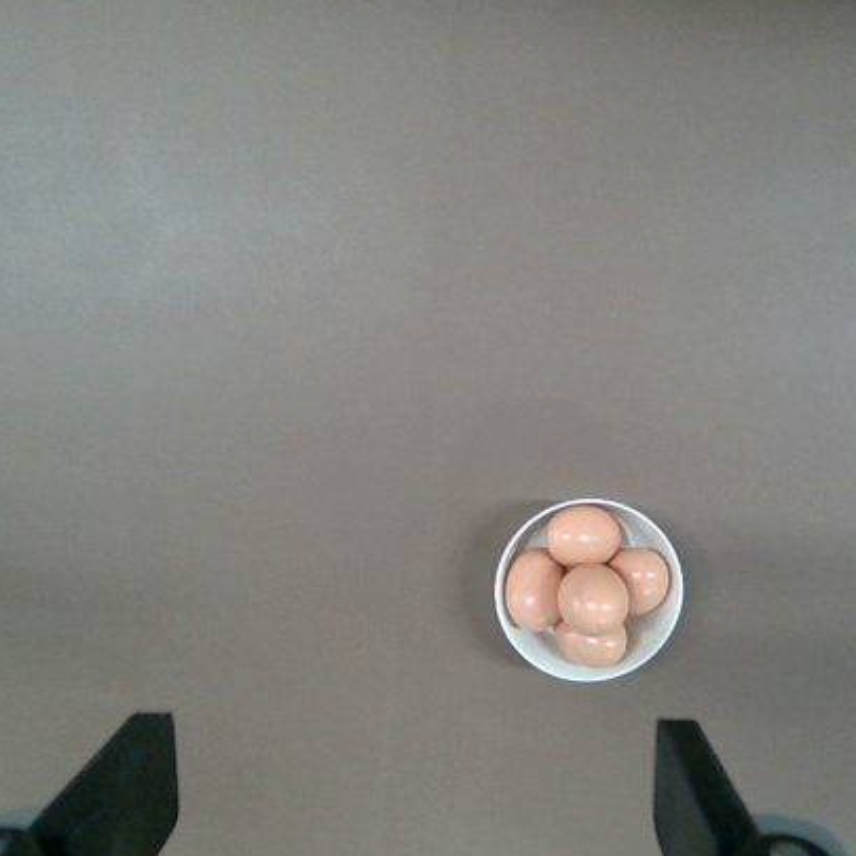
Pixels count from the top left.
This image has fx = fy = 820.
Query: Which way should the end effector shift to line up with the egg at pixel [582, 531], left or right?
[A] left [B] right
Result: [B] right
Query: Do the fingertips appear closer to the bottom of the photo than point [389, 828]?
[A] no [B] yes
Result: [A] no
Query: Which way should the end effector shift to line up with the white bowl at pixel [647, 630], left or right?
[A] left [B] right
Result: [B] right
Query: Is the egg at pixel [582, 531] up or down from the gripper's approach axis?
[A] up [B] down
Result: [B] down
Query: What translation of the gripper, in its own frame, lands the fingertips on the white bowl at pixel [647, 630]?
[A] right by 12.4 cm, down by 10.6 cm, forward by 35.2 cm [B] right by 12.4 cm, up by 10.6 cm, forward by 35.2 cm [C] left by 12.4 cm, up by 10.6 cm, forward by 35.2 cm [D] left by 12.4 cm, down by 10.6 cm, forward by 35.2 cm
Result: [A] right by 12.4 cm, down by 10.6 cm, forward by 35.2 cm
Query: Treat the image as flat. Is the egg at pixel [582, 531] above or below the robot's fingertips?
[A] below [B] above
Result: [B] above
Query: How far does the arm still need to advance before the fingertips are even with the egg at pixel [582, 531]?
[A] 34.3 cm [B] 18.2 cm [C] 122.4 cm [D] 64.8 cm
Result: [A] 34.3 cm
